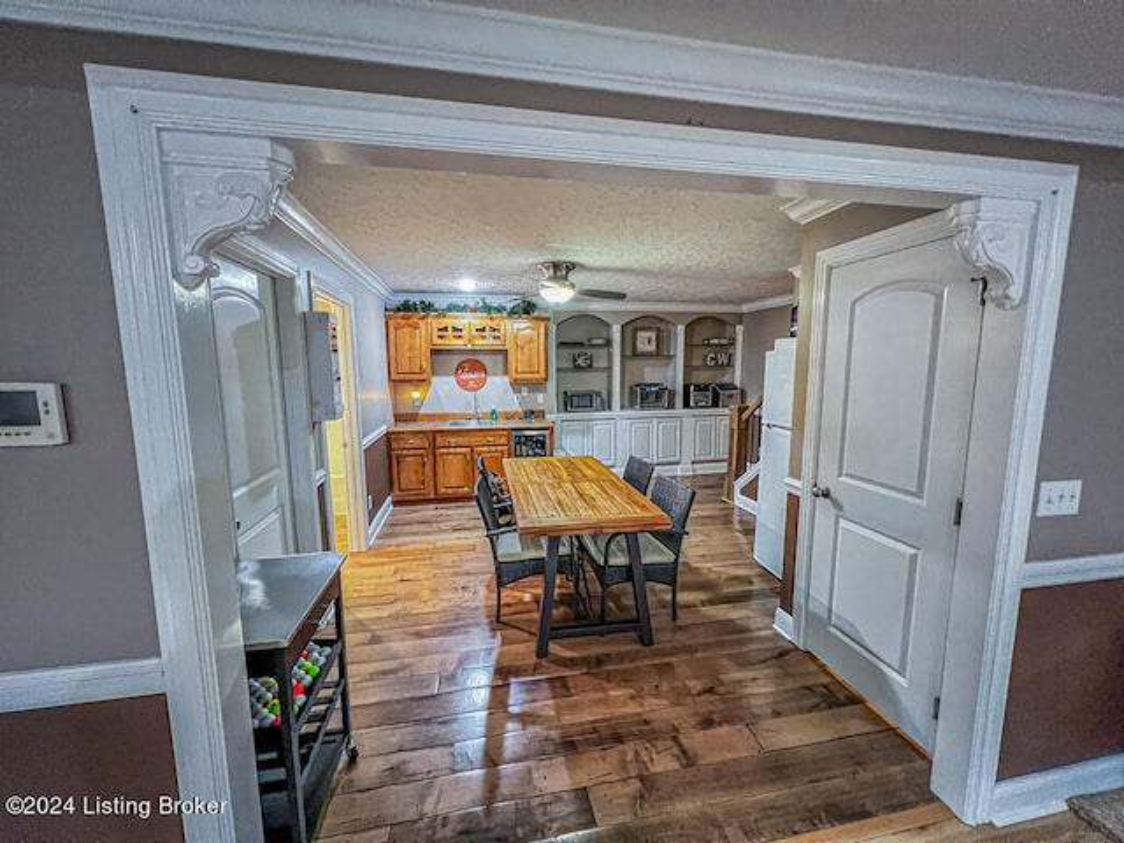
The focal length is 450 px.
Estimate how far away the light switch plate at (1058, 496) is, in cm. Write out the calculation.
Edges: (1037, 498), (1081, 498)
Real size ≈ 14.4 cm
Size in the image = 1081 - 1037 = 44 px
Depth = focal length · real size / size in the image = 450 · 14.4 / 44 = 147.3 cm
